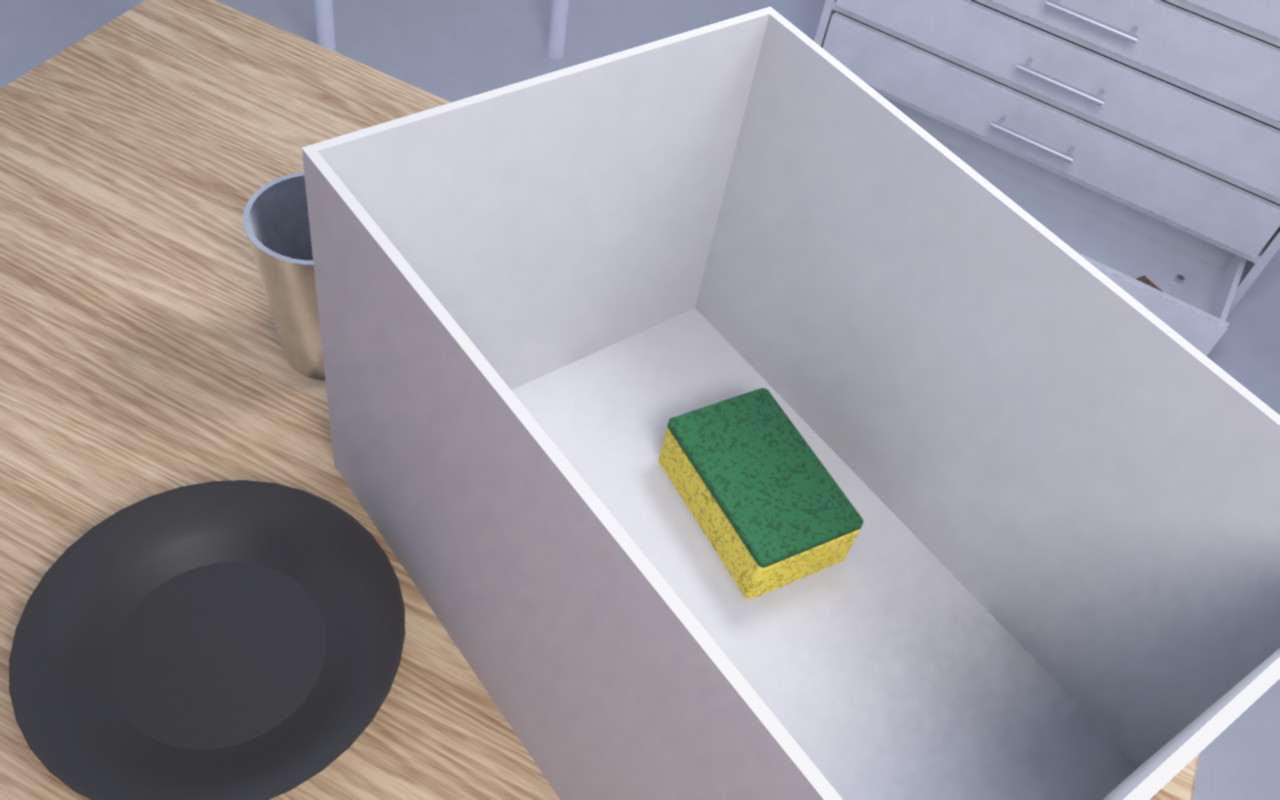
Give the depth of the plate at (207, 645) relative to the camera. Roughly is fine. 559 millimeters
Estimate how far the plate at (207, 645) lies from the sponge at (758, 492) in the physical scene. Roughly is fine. 288 millimeters
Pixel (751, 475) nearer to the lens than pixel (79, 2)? Yes
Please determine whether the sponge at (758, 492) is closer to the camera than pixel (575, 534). No
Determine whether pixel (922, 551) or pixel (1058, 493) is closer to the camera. Pixel (1058, 493)
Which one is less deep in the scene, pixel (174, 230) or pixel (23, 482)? Pixel (23, 482)
